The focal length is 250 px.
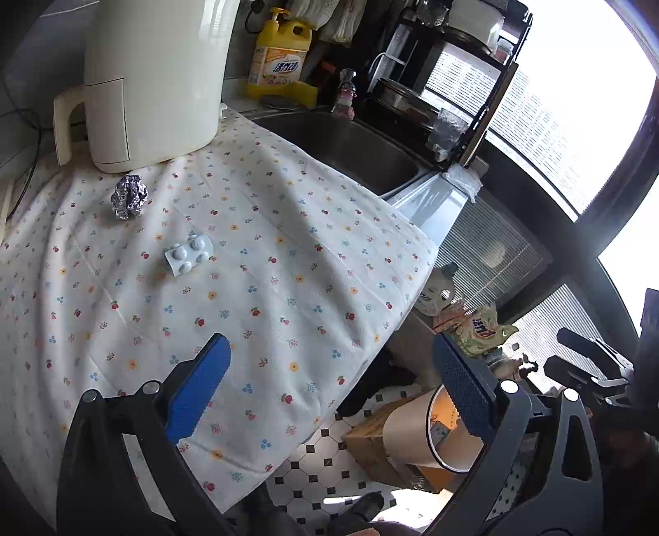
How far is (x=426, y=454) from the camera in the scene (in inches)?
14.50

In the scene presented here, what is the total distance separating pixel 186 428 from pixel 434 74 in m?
0.951

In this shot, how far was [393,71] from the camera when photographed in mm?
610

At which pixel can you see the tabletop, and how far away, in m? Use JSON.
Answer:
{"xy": [288, 256], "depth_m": 0.237}

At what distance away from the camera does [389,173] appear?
0.570 meters

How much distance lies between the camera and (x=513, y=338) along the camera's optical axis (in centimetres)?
82.2

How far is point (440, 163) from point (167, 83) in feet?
1.819

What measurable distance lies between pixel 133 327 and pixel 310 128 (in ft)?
1.897

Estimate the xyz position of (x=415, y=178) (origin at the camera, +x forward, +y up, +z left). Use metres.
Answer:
(0.449, 0.164, -0.166)

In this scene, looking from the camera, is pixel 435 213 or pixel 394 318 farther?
pixel 435 213

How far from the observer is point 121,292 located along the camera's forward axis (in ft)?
0.514

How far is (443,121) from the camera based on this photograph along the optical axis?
18.93 inches

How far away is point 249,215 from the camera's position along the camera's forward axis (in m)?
0.256

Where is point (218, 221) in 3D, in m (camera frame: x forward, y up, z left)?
(0.239, 0.044, 0.113)

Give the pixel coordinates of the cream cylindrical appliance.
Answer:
(153, 78)

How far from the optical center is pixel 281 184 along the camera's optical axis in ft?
0.919

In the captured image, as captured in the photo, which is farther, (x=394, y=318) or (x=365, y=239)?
(x=365, y=239)

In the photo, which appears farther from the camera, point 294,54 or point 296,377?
point 294,54

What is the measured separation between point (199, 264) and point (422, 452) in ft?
1.716
